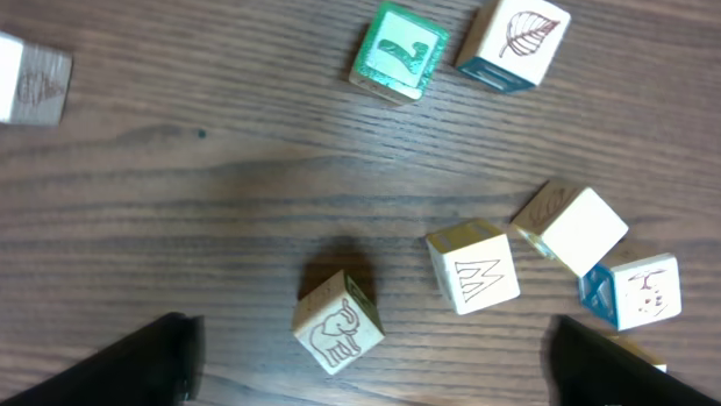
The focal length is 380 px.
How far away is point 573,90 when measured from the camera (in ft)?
0.613

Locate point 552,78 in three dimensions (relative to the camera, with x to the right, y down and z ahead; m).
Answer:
(0.095, -0.061, 0.185)

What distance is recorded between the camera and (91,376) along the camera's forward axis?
0.062 metres

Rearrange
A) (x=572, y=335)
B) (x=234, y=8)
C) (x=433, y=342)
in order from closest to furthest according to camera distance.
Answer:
(x=572, y=335) → (x=234, y=8) → (x=433, y=342)

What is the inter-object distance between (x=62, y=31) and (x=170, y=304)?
0.438 feet

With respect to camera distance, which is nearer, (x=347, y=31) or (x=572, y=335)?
(x=572, y=335)

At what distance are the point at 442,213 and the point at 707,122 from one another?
5.78 inches

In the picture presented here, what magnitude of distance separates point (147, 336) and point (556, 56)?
0.201 metres

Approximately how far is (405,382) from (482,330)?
0.166 ft

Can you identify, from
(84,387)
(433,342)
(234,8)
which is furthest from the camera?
(433,342)

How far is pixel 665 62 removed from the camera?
18.8 cm

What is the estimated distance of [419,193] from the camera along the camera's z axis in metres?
0.189

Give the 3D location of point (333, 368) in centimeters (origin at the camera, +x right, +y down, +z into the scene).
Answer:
(-1.2, 7.4, 16.8)

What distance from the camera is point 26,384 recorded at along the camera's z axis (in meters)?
0.189

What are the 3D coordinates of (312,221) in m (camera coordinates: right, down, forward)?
(-0.024, 0.009, 0.188)

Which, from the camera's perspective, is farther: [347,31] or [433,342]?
[433,342]

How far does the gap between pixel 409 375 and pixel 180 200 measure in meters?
0.151

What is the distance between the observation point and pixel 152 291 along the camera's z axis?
0.613ft

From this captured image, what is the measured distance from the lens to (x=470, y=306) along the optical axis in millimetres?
169

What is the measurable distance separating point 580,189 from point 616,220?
0.021 metres

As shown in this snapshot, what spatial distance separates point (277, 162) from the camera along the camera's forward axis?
181 mm

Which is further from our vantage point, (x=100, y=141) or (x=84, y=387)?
(x=100, y=141)

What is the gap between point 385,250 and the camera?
19.3 centimetres
